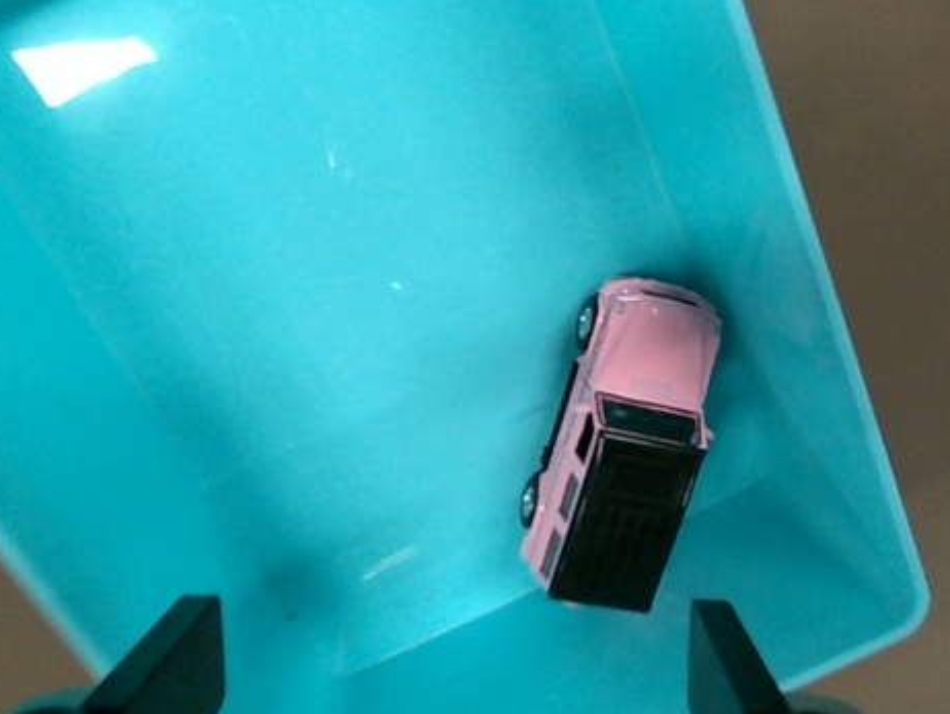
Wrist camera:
> The jeep is the destination. Which way should the bin at (x=268, y=243) be pushed: left or right?
right
> Fingers open to 9 cm. Is the jeep too wide for them? True or false?
false
> In the picture, does the path from the bin at (x=268, y=243) to the jeep go down or up?
down
